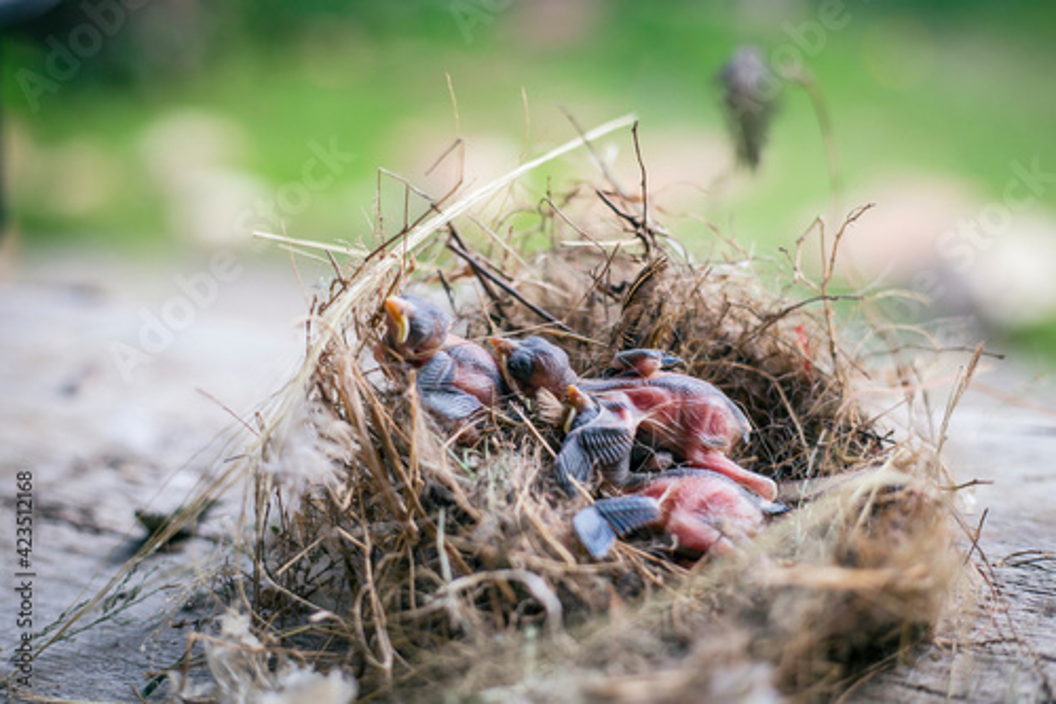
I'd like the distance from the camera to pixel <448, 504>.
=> 20.7 centimetres
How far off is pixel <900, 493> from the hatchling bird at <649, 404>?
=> 4.1 centimetres
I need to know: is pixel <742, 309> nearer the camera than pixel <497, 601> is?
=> No
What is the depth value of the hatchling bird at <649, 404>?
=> 22.2 centimetres
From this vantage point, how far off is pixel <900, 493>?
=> 20.3 centimetres
